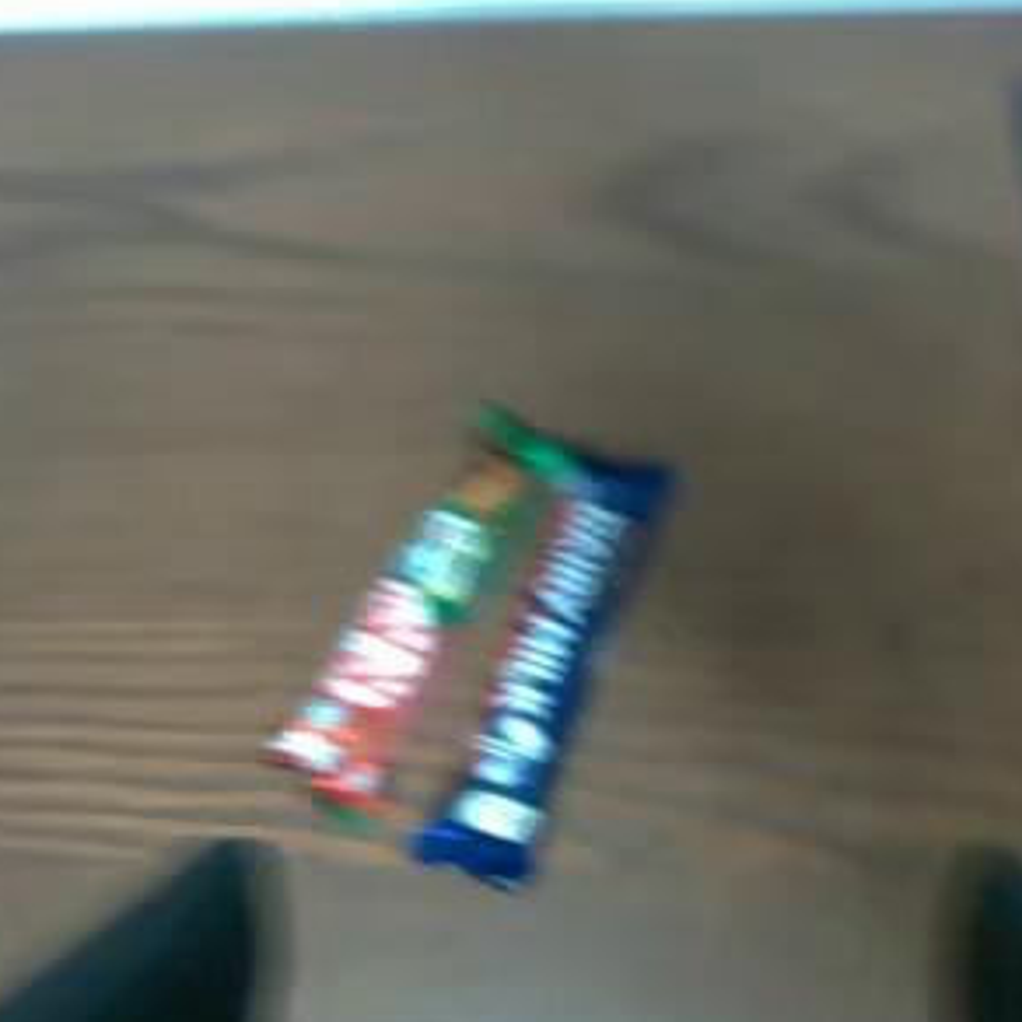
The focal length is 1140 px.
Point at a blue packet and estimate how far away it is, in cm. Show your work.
Pixel: (477, 834)
Edge pixels: (469, 871), (614, 462)
Size in the image = sqrt((614 - 469)**2 + (871 - 462)**2) = 434 px
True size ~ 14.1 cm
Depth = focal length * true size / size in the image = 1140 * 14.1 / 434 = 37.0 cm
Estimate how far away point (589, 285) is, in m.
0.437
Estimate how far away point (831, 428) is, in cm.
40.9
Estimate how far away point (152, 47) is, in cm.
49.4
